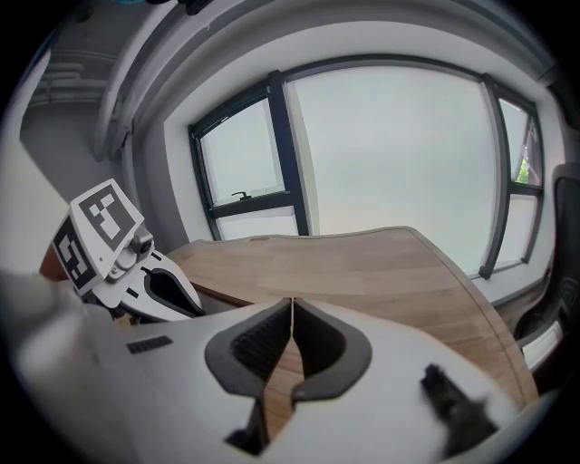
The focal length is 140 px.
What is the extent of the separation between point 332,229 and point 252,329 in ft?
3.219

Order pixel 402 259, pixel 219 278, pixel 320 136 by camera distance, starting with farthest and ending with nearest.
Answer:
pixel 320 136 > pixel 219 278 > pixel 402 259

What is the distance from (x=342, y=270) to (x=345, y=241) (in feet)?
0.581

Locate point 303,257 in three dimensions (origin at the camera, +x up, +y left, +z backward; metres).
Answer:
(-0.084, -0.036, -0.423)

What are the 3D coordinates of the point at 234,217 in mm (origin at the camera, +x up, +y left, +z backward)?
(130, 526, -1197)

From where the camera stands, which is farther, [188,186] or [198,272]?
[188,186]

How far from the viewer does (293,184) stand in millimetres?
863

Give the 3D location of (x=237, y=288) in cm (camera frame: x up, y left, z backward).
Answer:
(-14.9, 13.9, -32.6)

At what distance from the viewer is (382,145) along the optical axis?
67.5cm

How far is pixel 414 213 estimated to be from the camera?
0.741 metres

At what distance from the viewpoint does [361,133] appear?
69.5 cm

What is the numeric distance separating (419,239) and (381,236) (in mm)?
130

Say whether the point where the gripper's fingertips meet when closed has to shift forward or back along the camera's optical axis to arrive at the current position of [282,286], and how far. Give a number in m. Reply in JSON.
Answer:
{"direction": "forward", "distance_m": 0.202}

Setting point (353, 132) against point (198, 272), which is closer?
point (198, 272)

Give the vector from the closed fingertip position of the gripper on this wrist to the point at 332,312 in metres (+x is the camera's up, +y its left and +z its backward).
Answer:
(0.001, -0.033, 0.027)

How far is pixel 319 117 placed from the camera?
736 millimetres

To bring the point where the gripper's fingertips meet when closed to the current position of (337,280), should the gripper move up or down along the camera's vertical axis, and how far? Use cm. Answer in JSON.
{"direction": "down", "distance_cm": 5.8}

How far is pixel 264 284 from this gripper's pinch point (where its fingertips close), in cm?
24.5

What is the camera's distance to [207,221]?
1.204 m

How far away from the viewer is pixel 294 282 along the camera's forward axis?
316mm

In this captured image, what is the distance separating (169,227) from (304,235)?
1317 millimetres

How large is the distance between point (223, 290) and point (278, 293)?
15.9 centimetres

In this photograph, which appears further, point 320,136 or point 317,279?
point 320,136

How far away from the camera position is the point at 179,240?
1.082 m

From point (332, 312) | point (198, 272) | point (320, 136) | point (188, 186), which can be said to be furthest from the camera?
point (188, 186)

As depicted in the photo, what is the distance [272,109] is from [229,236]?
1.159 meters

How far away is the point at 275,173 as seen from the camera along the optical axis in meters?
0.971
